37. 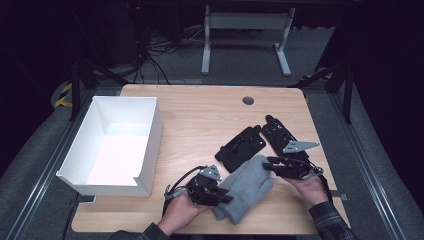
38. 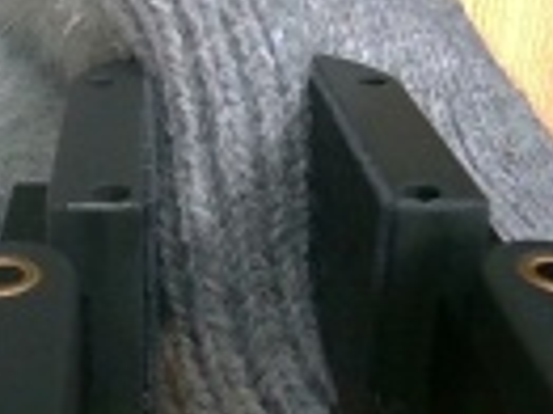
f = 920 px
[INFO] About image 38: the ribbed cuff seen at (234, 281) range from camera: 10 cm
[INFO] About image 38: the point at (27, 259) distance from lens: 7 cm
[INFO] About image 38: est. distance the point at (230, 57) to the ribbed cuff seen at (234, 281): 3 cm
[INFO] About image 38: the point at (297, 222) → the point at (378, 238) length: 2 cm
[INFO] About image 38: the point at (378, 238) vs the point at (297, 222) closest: the point at (378, 238)
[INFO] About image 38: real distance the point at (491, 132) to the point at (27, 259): 8 cm
